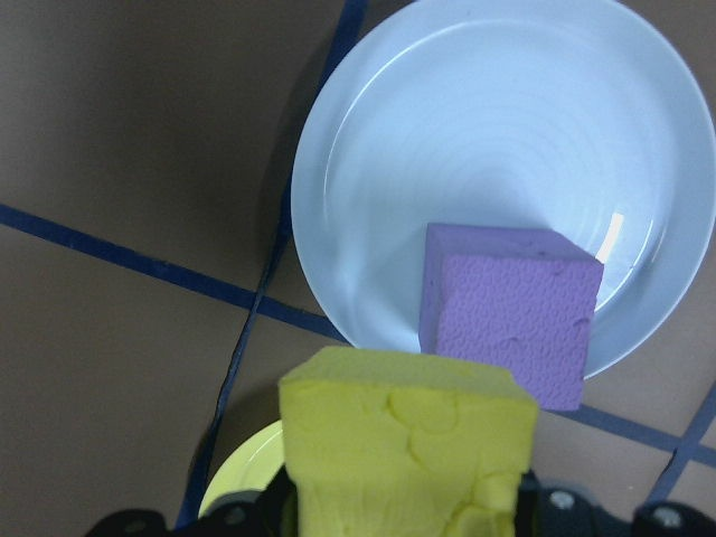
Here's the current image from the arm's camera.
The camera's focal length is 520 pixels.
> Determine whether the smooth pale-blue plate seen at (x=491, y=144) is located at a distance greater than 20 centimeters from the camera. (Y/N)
Y.
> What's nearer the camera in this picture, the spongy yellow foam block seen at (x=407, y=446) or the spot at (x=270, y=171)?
The spongy yellow foam block seen at (x=407, y=446).
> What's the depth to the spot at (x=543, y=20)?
22.0 centimeters.
